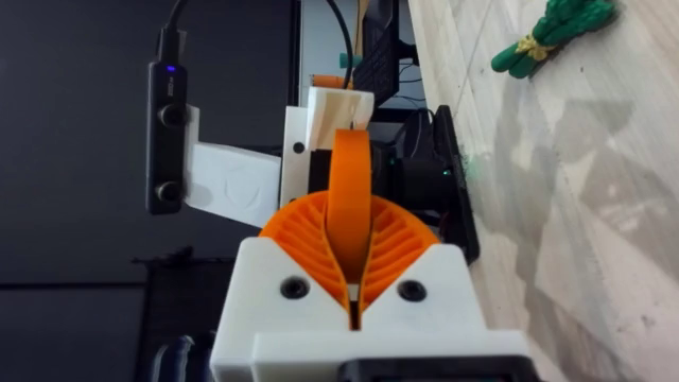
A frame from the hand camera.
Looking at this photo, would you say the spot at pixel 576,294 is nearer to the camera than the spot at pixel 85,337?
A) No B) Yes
B) Yes
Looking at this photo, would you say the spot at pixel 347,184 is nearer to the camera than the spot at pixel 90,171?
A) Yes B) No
A) Yes
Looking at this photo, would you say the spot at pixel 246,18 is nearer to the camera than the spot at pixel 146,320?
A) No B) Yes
A) No
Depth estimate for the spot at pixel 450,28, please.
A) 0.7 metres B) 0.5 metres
B) 0.5 metres
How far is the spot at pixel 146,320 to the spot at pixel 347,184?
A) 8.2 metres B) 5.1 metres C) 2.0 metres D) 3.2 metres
C) 2.0 metres
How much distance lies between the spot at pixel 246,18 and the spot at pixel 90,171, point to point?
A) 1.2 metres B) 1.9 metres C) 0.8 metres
A) 1.2 metres
